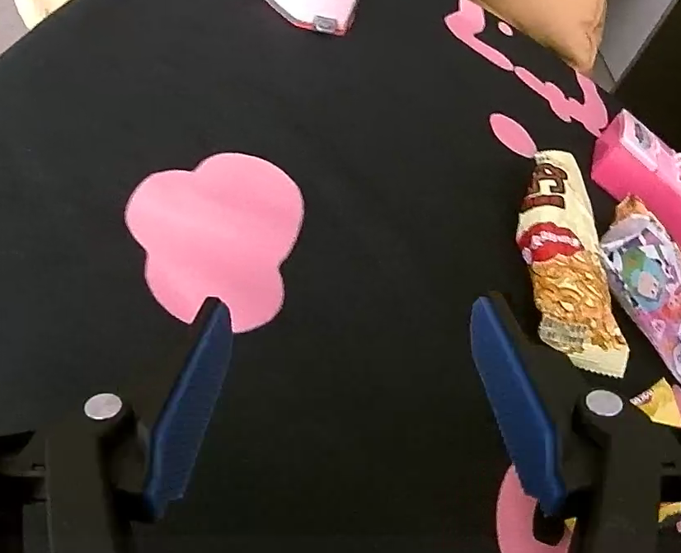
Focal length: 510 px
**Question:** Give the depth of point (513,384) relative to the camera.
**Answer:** 9.2cm

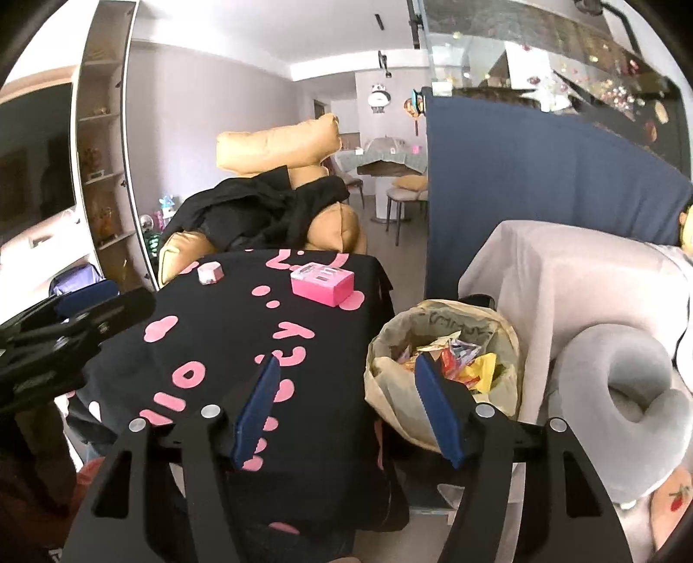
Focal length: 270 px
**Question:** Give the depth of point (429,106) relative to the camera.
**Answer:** 43.7cm

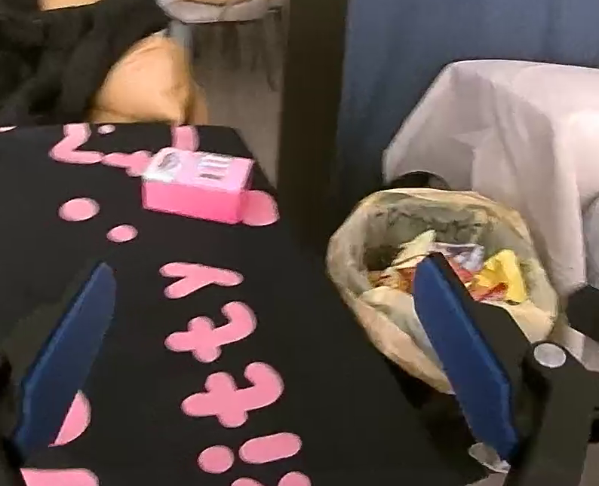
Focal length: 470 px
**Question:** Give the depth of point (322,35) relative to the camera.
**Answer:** 70.9cm

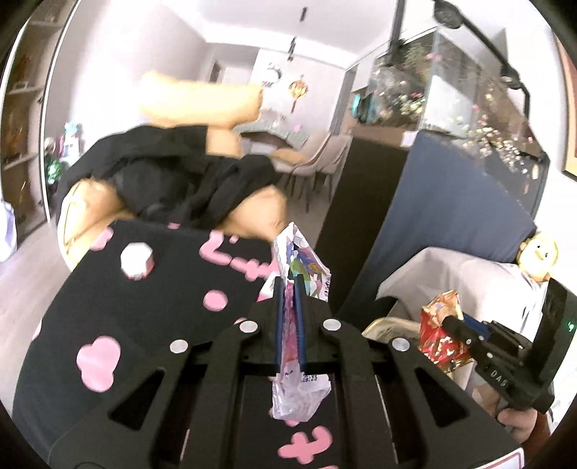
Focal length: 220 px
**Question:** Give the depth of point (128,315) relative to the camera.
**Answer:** 26.6cm

